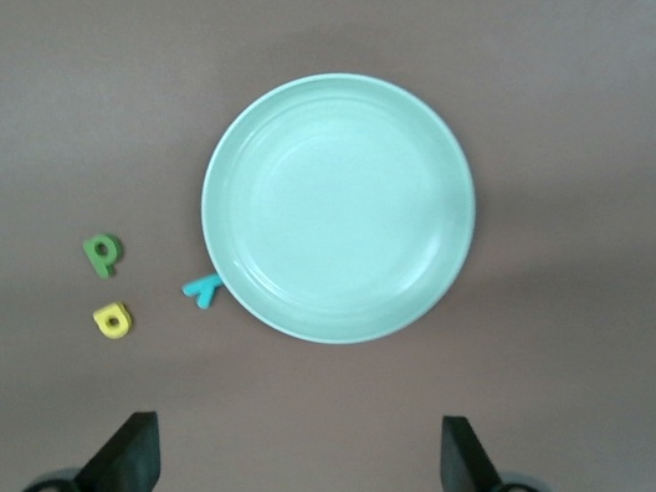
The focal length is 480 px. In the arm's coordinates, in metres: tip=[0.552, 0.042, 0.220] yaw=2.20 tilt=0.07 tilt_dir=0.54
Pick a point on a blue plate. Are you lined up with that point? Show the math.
Blue plate: pixel (337, 203)
Where the gripper would land: (321, 274)
Error right in the image: about 0.013 m
Error up in the image: about 0.056 m
Image right, in the arm's axes = (cos(yaw), sin(yaw)) = (cos(2.20), sin(2.20)) = (-0.589, 0.808)
Image up, in the arm's axes = (-sin(yaw), cos(yaw)) = (-0.808, -0.589)
Move = error right * image right + error up * image up = 0.013 * (-0.589, 0.808) + 0.056 * (-0.808, -0.589) = (-0.053, -0.022) m
Goal = tip + move = (0.552, 0.042) + (-0.053, -0.022) = (0.499, 0.020) m
Distance to move = sqrt((-0.053)^2 + (-0.022)^2) = 0.057 m
Lined up (within 0.02 m)? 0.057 >= 0.02, so no
